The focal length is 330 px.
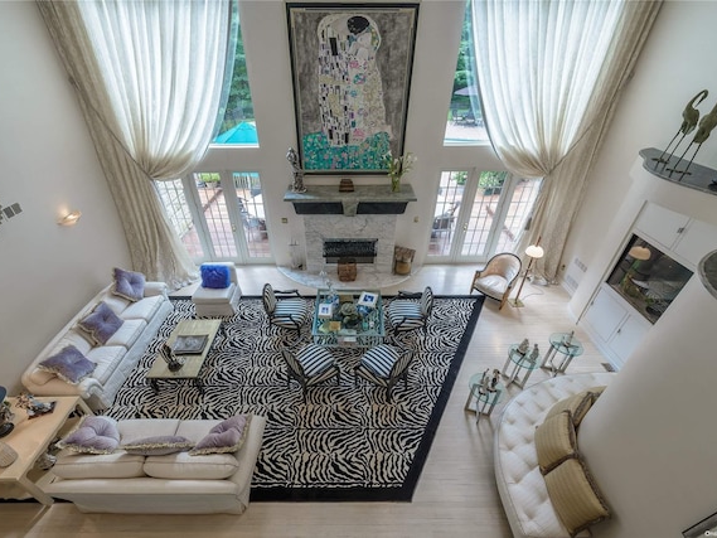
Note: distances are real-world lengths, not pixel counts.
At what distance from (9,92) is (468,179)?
23.4ft

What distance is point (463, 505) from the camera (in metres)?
3.78

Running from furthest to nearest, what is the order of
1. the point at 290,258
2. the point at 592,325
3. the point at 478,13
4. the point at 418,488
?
the point at 290,258, the point at 592,325, the point at 478,13, the point at 418,488

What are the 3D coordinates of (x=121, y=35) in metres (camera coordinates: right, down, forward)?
(-3.50, -3.44, 4.79)

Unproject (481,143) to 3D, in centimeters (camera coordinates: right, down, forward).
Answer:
(225, -231, 619)

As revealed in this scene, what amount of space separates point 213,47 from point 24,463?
229 inches

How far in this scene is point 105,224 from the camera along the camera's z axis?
19.0ft

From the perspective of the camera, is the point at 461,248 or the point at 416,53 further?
the point at 461,248

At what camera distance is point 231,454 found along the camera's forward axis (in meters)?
3.33

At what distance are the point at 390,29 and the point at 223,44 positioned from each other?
8.35 ft

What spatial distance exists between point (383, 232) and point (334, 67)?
9.95 ft

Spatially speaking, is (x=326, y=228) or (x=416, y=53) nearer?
(x=416, y=53)

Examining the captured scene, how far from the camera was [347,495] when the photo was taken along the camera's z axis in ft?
12.5

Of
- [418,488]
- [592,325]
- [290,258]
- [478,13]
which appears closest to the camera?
[418,488]

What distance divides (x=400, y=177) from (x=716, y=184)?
400cm

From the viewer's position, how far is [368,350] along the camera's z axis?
5041mm

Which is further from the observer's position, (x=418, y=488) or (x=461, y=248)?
(x=461, y=248)

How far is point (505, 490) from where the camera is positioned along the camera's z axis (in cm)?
350

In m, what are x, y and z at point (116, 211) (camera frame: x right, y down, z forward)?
(-4.54, -1.09, 6.07)

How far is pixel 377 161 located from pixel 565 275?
4.56 m

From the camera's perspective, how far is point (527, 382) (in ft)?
17.0

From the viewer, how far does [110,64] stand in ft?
16.2

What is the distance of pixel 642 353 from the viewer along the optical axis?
114 inches
